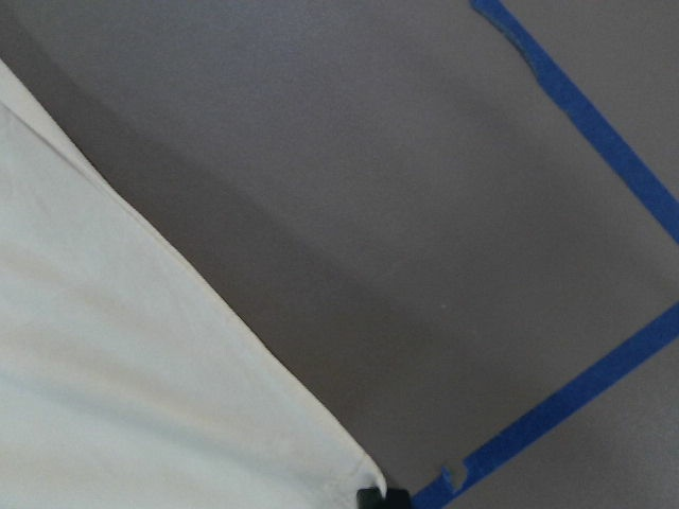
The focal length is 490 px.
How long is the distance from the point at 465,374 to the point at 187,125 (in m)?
0.158

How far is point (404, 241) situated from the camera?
0.200 meters

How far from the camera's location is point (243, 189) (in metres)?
0.211

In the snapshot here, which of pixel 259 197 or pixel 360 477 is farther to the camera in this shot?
pixel 259 197

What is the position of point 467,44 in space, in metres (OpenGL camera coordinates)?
(0.051, 0.084, -0.198)

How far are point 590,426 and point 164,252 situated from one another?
0.597 ft

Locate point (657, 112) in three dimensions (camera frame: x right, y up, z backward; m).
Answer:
(0.121, 0.053, -0.187)

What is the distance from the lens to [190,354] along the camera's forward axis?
0.195m

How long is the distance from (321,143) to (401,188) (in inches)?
1.51

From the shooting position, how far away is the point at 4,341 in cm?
21.2

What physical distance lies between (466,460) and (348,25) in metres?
0.184

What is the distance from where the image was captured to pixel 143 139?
0.218 metres

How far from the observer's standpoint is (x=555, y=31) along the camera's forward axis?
0.193 meters

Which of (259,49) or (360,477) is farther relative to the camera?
(259,49)

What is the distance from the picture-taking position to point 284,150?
208 millimetres

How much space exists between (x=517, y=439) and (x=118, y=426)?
0.528 feet

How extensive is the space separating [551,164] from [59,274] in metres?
0.207

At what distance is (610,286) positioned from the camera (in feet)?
0.617

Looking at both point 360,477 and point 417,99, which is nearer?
point 360,477

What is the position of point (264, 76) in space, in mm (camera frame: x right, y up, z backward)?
(-33, 76, -210)

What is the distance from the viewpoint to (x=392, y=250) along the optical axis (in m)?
0.201
